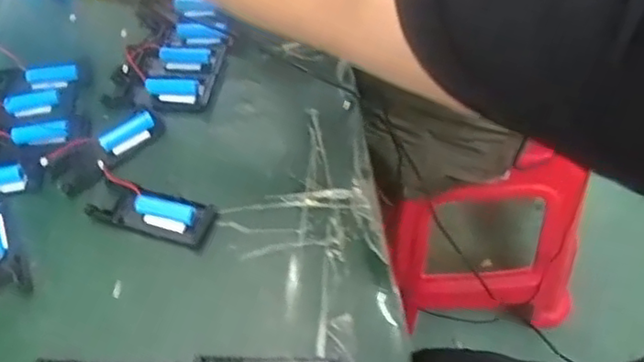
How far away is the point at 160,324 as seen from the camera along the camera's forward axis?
0.444 m

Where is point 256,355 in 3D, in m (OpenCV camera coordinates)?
(-0.045, 0.120, 0.424)

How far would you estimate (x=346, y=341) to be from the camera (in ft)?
1.384

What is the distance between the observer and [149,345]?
0.435 metres

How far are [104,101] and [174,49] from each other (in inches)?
3.43

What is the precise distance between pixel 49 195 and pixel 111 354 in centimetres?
16.6

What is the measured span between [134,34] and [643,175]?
0.522m

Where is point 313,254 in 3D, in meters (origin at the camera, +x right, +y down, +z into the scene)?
(-0.007, 0.056, 0.466)

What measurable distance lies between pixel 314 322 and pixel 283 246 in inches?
2.66

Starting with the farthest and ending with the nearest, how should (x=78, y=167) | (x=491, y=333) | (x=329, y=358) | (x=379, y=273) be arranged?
(x=491, y=333) → (x=78, y=167) → (x=379, y=273) → (x=329, y=358)

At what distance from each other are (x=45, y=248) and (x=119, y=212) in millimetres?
64

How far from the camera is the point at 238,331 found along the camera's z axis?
437 millimetres

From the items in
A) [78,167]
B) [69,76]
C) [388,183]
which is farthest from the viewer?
[388,183]

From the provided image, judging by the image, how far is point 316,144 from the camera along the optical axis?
53.2 cm

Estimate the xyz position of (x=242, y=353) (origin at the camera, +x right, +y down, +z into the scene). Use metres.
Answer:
(-0.055, 0.120, 0.426)

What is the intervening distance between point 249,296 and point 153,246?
0.294 ft

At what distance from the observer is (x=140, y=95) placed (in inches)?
22.45

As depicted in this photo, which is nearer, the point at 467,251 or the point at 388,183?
the point at 388,183

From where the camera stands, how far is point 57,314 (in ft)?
1.488

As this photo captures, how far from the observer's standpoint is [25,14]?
26.72 inches

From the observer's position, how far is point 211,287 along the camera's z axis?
18.15 inches

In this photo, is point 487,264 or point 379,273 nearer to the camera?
point 379,273

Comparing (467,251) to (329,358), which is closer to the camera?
(329,358)
